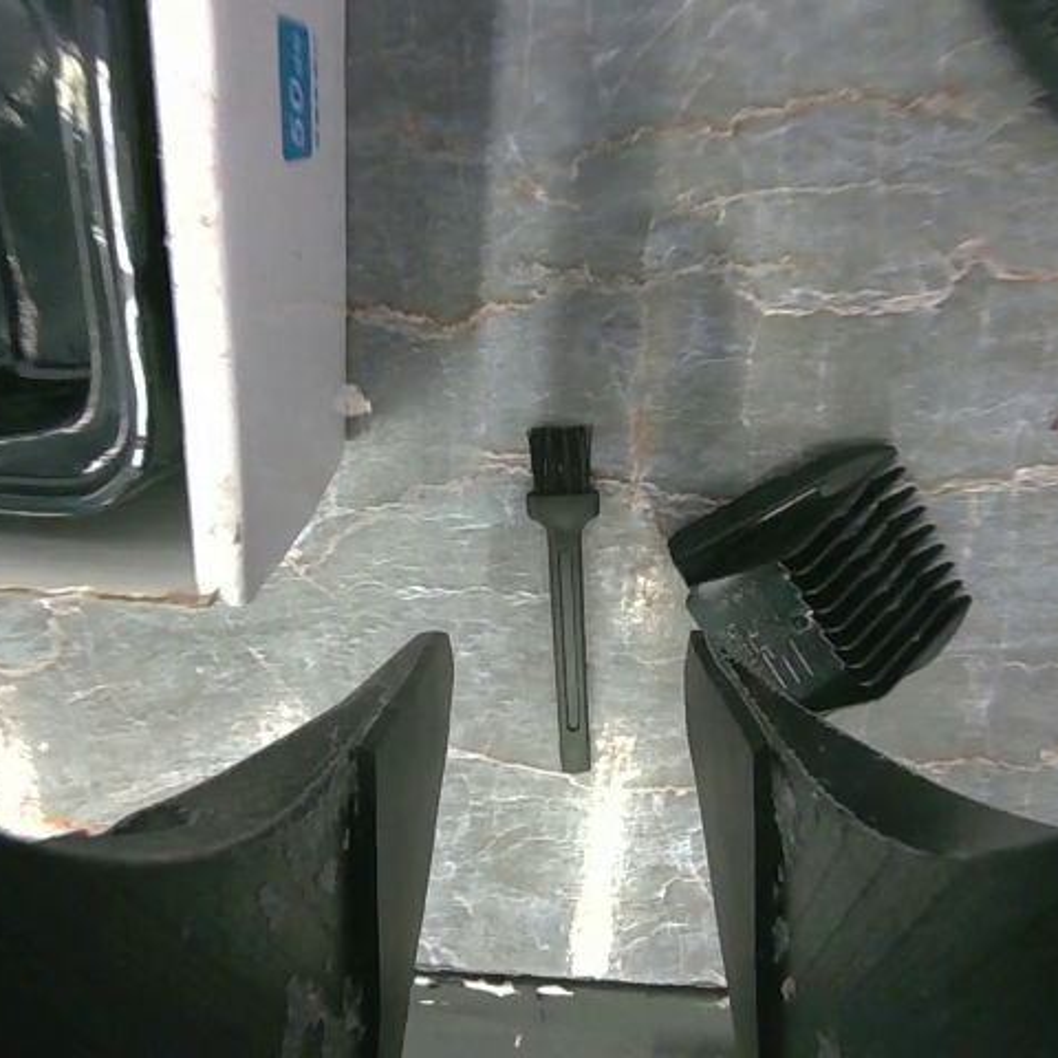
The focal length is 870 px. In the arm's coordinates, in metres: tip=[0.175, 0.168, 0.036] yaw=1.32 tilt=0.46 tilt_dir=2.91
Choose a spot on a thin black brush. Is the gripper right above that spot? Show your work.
Thin black brush: pixel (569, 618)
Going straight down, the gripper lands at: (570, 586)
Offset right in the image ≈ 0.000 m
Offset up in the image ≈ -0.007 m
Image right, in the arm's axes = (cos(yaw), sin(yaw)) = (cos(1.32), sin(1.32)) = (0.248, 0.969)
Image up, in the arm's axes = (-sin(yaw), cos(yaw)) = (-0.969, 0.248)
Move = offset right × image right + offset up × image up = 0.000 × (0.248, 0.969) + (-0.007) × (-0.969, 0.248) = (0.007, -0.002) m
New position = tip + move = (0.175, 0.168) + (0.007, -0.002) = (0.182, 0.166) m
Length of the move = √(0.007² + (-0.002)²) = 0.007 m
Lined up (within 0.02 m)? 0.007 < 0.02, so yes
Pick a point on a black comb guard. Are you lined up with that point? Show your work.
Black comb guard: pixel (827, 580)
Going straight down, the gripper lands at: (570, 586)
Offset right in the image ≈ 0.047 m
Offset up in the image ≈ 0.008 m
Image right, in the arm's axes = (cos(yaw), sin(yaw)) = (cos(1.32), sin(1.32)) = (0.248, 0.969)
Image up, in the arm's axes = (-sin(yaw), cos(yaw)) = (-0.969, 0.248)
Move = offset right × image right + offset up × image up = 0.047 × (0.248, 0.969) + 0.008 × (-0.969, 0.248) = (0.004, 0.048) m
New position = tip + move = (0.175, 0.168) + (0.004, 0.048) = (0.179, 0.216) m
Length of the move = √(0.004² + 0.048²) = 0.048 m
Lined up (within 0.02 m)? 0.048 ≥ 0.02, so no
